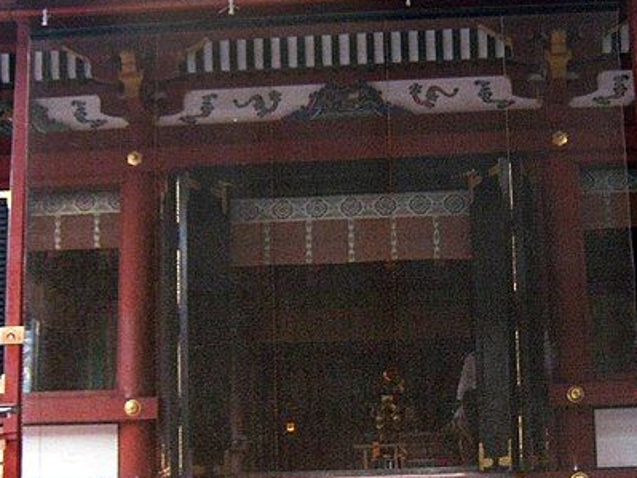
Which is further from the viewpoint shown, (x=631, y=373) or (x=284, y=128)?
(x=284, y=128)

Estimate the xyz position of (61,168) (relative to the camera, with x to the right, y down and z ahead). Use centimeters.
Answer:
(-190, -52, 892)

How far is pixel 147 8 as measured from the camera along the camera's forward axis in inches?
319

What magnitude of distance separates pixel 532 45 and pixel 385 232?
72.7 inches

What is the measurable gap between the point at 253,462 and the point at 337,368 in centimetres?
142

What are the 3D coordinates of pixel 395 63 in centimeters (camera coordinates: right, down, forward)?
(60, -137, 923)

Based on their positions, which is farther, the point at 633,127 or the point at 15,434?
the point at 633,127

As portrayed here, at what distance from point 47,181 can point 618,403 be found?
14.0ft

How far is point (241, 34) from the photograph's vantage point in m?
8.65

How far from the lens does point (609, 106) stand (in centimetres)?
832

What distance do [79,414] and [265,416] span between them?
136 cm

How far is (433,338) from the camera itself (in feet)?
28.6

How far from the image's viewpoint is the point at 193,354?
8.76 m

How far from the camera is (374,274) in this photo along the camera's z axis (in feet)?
30.7

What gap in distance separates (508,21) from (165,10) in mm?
2371

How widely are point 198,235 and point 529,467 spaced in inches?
118

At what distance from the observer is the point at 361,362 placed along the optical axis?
32.5 ft

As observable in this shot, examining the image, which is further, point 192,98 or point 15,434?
point 192,98

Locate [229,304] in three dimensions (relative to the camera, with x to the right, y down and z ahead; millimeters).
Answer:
(-671, 492, 9029)

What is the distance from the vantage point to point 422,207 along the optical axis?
362 inches

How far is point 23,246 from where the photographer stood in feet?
26.0
